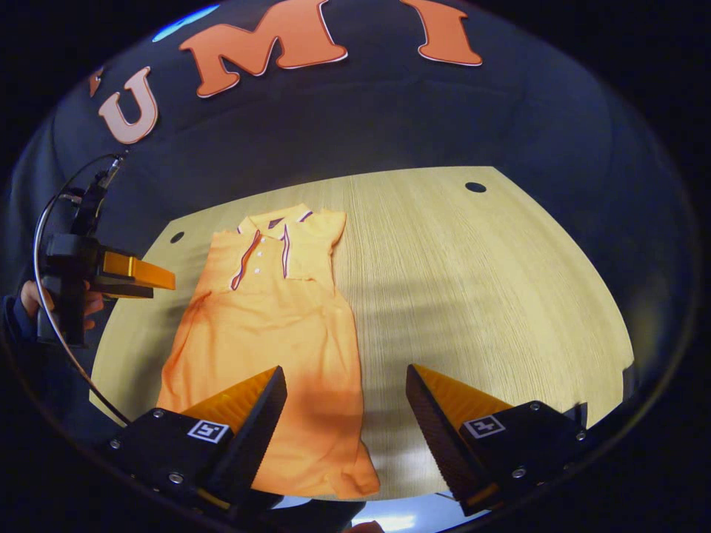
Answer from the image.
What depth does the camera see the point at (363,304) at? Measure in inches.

approx. 12.2 in

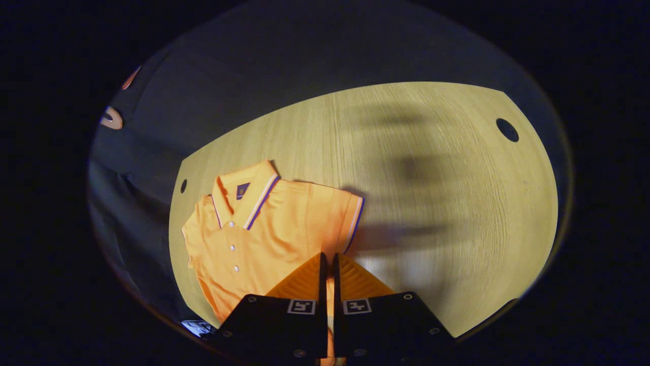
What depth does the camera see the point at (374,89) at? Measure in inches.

approx. 8.5 in

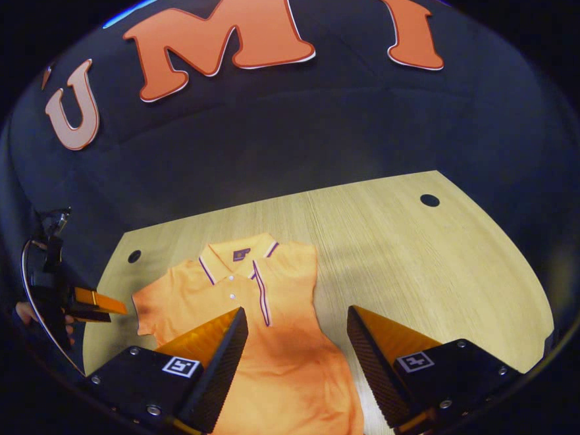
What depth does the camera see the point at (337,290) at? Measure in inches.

approx. 12.3 in

